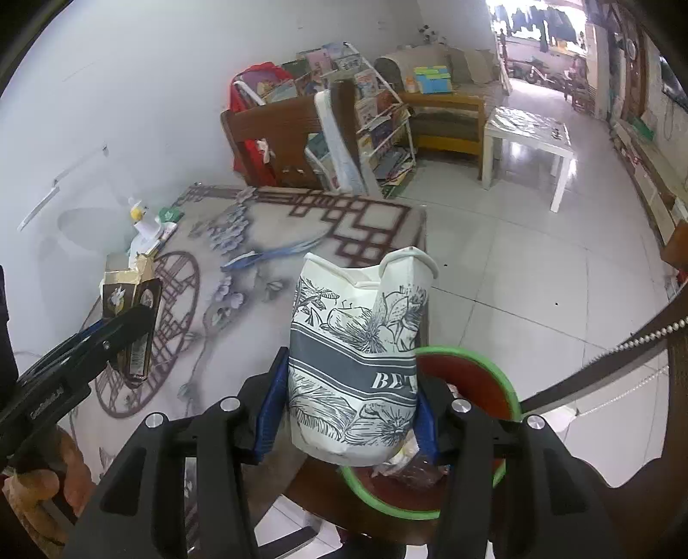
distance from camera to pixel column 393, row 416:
0.09 m
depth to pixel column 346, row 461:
0.09 m
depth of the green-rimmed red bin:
0.32 m
